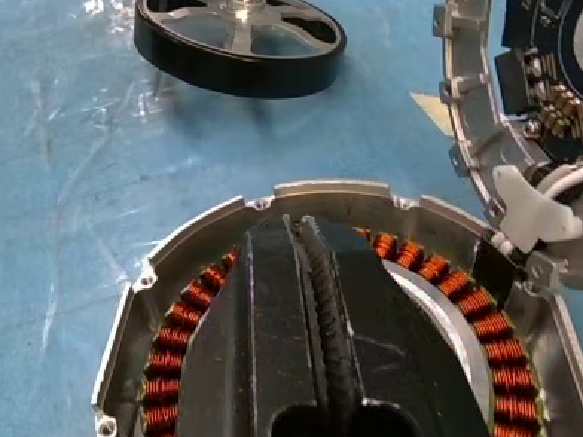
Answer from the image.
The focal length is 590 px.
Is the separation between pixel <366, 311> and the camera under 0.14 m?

yes

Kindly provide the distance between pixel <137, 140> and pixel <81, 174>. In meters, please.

The segment joining pixel <137, 140> and pixel <81, 174> has a length of 0.026 m.

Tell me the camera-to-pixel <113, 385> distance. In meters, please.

The distance between the lens and pixel <113, 385> is 0.118 m.

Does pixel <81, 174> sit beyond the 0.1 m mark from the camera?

yes

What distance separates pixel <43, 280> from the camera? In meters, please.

The range from the camera to pixel <43, 280> is 0.174 m.

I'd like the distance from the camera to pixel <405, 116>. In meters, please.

The depth of pixel <405, 116> is 0.223 m.

